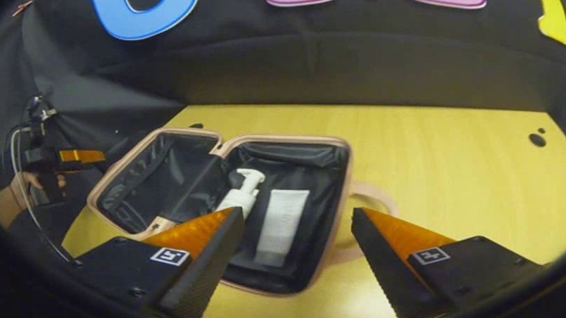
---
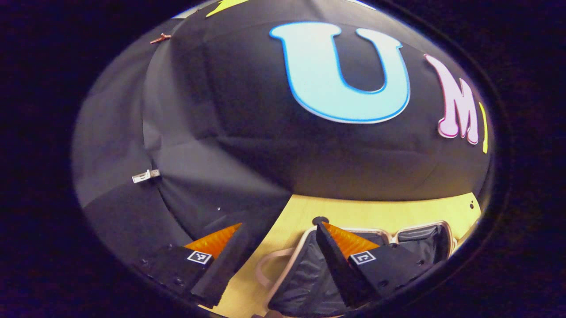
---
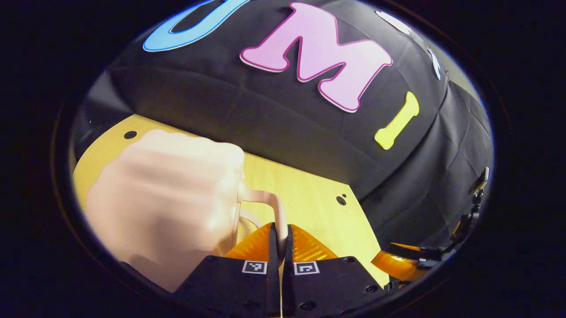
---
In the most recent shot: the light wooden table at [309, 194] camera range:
19.7 inches
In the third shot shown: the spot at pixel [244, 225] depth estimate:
11.5 inches
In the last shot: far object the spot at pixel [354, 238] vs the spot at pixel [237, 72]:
the spot at pixel [354, 238]
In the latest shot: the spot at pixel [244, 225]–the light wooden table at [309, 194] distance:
11.2 inches
